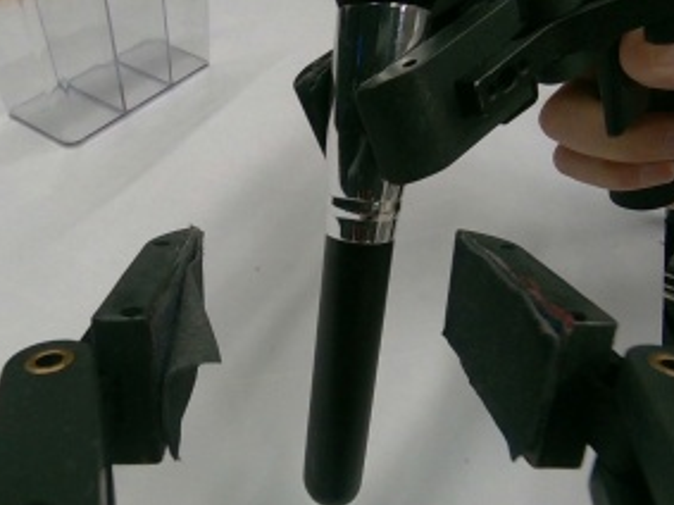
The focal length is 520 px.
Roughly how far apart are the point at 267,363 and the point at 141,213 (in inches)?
4.15

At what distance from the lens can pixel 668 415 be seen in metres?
0.059

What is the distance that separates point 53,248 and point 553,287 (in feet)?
0.727

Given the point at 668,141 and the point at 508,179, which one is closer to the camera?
the point at 668,141

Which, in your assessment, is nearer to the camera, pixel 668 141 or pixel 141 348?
pixel 141 348

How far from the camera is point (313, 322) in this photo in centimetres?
22.4

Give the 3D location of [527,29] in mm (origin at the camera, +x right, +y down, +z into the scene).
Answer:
(40, -47, 114)

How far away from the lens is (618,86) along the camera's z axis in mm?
142

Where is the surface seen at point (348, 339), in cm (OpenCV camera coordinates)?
(0.2, 2.0, 12.3)

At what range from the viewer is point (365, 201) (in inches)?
4.46

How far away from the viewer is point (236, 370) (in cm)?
20.3

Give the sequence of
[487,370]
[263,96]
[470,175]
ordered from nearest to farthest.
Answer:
1. [487,370]
2. [470,175]
3. [263,96]

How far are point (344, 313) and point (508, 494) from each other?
113mm

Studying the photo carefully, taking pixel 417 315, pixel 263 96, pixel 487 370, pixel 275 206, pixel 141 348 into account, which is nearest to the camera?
pixel 141 348

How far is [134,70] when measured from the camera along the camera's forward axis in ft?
0.950

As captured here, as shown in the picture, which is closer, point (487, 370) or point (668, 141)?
point (487, 370)

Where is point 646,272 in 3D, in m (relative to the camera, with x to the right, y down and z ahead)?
(0.154, 0.010, 0.278)

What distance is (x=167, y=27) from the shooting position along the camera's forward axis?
297mm

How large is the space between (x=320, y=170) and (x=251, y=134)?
0.166 ft

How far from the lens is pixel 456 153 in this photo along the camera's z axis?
11.0 cm

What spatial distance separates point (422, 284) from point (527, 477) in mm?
90

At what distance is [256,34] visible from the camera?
15.48 inches

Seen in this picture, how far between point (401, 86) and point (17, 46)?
0.242 m
